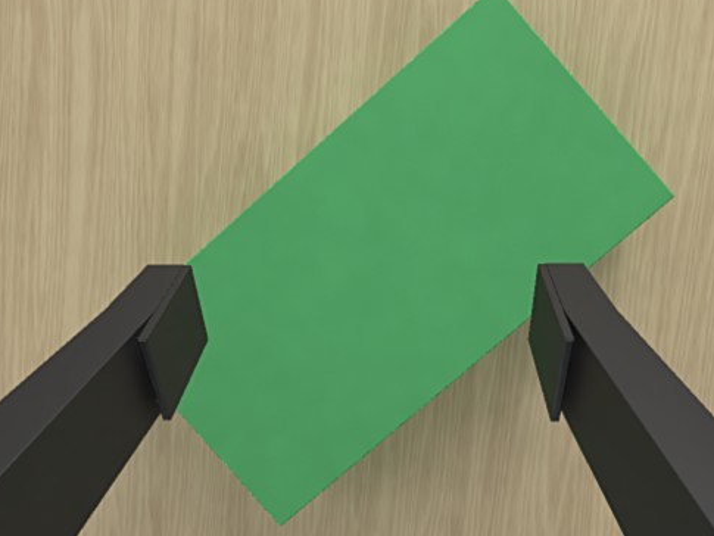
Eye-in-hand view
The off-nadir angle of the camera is 8 degrees.
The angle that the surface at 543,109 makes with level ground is 0 degrees.
